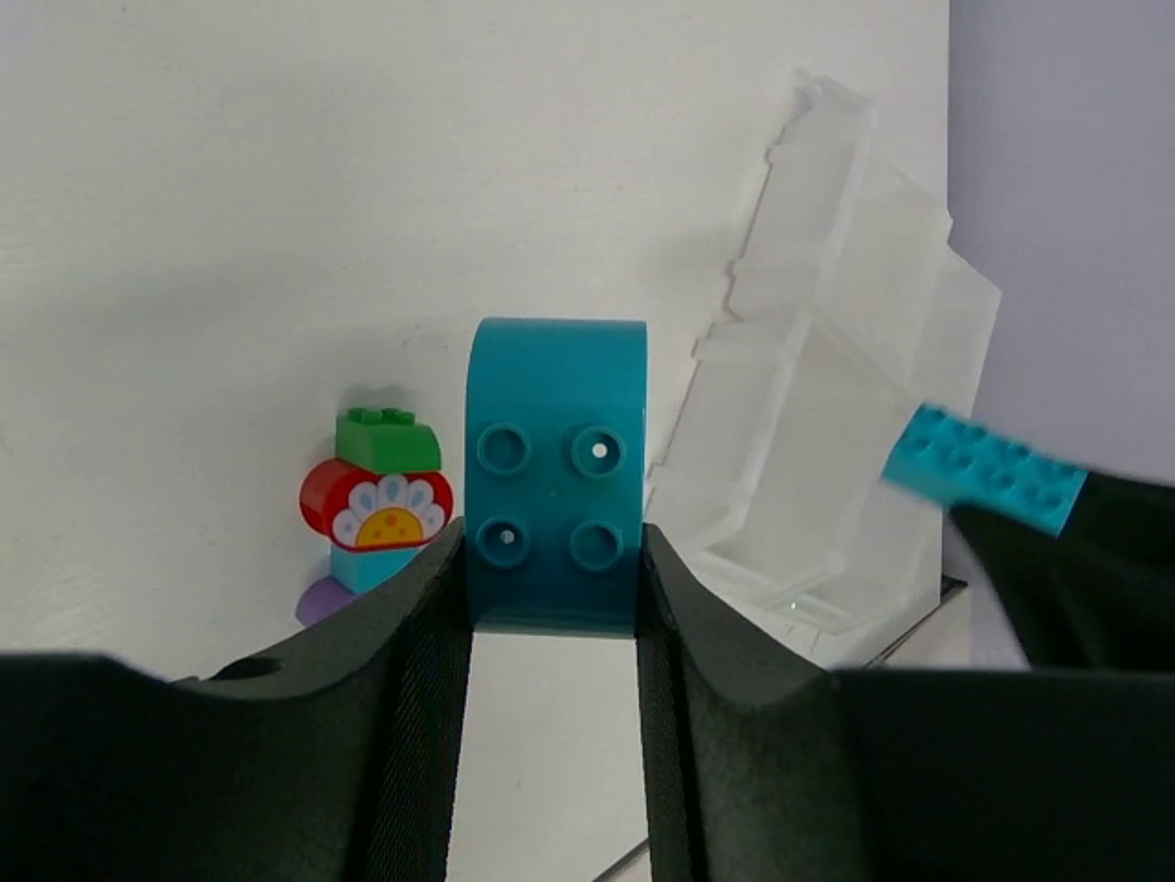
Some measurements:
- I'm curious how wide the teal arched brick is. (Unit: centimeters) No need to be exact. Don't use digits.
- Three centimetres.
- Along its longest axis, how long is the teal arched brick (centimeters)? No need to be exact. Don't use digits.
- Six centimetres.
